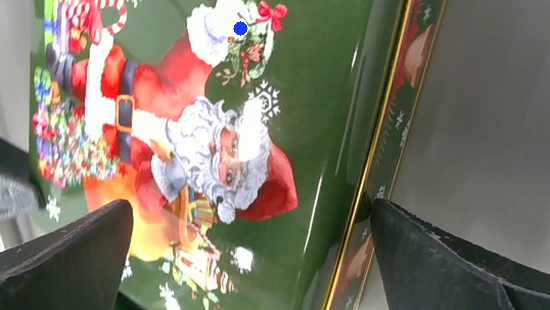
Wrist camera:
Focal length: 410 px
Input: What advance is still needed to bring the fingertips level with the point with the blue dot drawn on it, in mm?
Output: 24 mm
